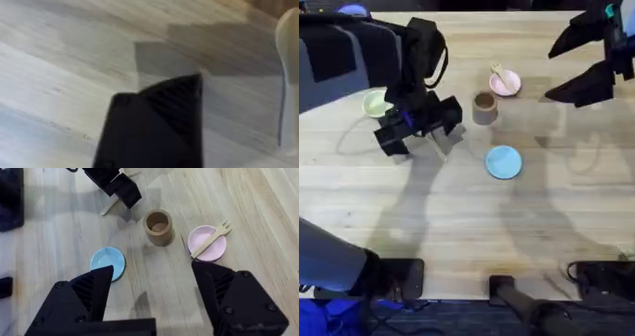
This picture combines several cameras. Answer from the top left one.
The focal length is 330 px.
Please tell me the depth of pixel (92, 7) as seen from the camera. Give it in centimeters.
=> roughly 18.8 centimeters
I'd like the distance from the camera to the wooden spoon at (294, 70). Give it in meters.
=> roughly 0.189 meters
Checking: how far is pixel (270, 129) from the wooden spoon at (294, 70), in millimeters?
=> roughly 52 millimeters
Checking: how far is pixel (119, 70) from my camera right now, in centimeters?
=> roughly 21.0 centimeters
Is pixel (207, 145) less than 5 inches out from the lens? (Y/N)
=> N
